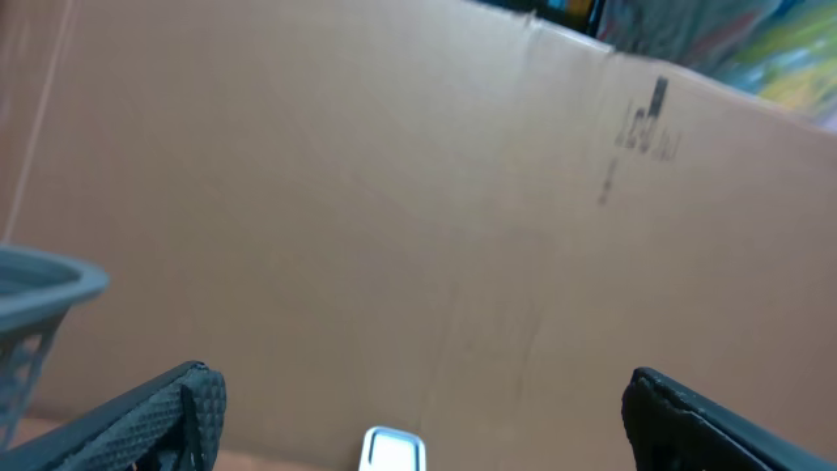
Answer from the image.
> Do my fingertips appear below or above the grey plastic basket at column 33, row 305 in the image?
below
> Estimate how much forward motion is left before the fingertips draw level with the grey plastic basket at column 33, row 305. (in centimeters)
approximately 14.7 centimeters
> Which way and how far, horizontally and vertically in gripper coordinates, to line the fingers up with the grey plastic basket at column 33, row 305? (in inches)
left by 9.6 inches / down by 3.3 inches
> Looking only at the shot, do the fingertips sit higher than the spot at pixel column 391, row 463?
yes
